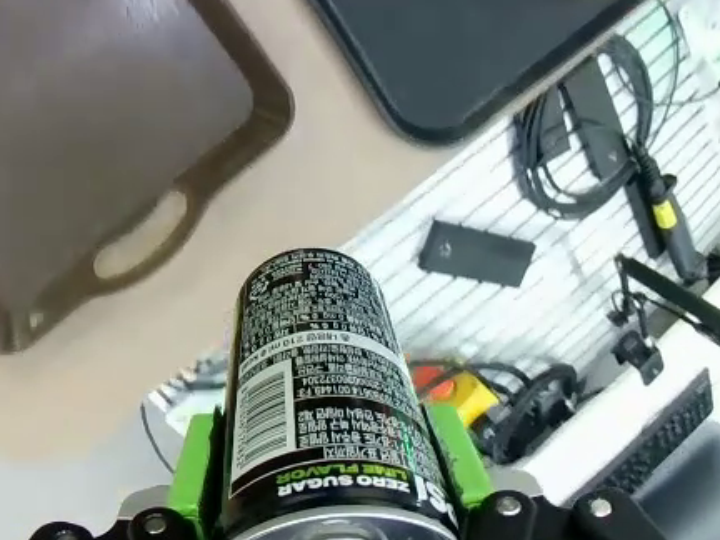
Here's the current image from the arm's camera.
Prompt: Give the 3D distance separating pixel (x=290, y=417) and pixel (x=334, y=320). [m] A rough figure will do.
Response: 0.03 meters

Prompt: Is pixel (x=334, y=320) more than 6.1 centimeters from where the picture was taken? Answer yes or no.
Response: Yes

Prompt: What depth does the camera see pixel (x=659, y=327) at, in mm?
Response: 869 millimeters

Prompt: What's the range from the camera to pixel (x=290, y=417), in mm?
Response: 120 millimeters

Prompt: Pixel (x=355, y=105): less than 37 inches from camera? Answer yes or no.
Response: Yes

